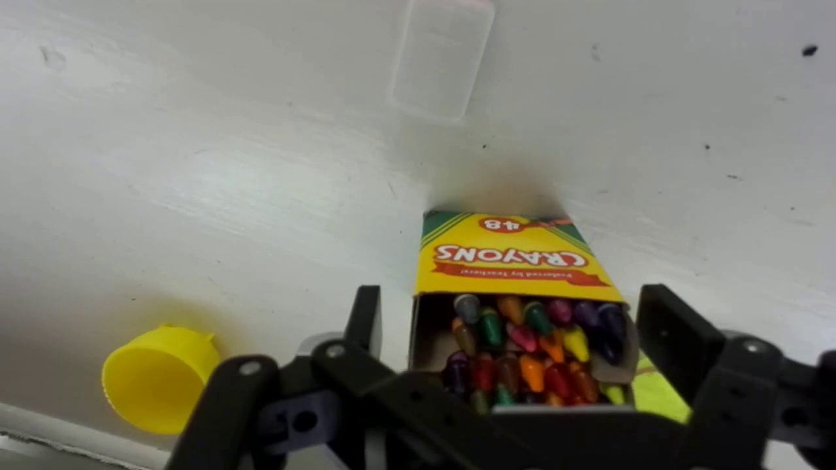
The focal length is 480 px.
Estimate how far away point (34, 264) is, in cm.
27.1
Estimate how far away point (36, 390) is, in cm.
31.0
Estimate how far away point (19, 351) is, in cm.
29.8
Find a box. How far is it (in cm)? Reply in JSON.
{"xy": [492, 255], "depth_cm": 18.9}
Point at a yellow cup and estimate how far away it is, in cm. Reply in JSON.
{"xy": [158, 369], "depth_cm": 25.9}
